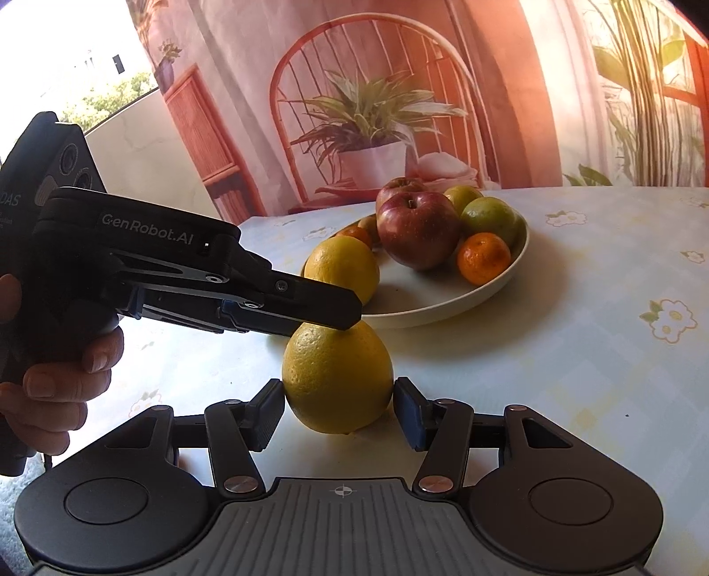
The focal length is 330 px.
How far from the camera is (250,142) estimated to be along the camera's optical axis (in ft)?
2.154

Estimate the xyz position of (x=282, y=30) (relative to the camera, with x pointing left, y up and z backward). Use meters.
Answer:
(0.106, 0.510, -0.438)

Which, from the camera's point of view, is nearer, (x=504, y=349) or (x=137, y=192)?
(x=504, y=349)

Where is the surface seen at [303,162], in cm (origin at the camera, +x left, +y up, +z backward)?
(7.5, 30.5, -63.9)

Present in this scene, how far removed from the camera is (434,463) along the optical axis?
66 millimetres

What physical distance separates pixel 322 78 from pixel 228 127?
0.905ft

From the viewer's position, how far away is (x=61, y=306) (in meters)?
0.111

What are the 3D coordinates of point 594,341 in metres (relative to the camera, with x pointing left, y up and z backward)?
(-0.145, -0.018, -0.148)

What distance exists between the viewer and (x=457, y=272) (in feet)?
0.800

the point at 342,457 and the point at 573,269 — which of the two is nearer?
the point at 342,457

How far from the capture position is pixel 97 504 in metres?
0.042

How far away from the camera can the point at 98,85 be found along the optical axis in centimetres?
383.5

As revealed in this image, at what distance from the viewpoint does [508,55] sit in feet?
1.069

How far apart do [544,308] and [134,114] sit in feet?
3.877

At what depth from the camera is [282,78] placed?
1.684ft

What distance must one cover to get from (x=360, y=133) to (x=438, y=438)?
57.3cm

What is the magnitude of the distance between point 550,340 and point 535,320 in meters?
0.020

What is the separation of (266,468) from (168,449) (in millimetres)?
115

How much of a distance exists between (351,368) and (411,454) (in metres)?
0.059

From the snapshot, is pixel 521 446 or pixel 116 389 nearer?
pixel 521 446

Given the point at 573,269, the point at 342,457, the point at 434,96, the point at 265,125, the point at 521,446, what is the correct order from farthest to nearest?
1. the point at 265,125
2. the point at 434,96
3. the point at 573,269
4. the point at 342,457
5. the point at 521,446

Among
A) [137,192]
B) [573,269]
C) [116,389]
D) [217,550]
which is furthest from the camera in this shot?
[137,192]

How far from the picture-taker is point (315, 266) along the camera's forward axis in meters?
0.234
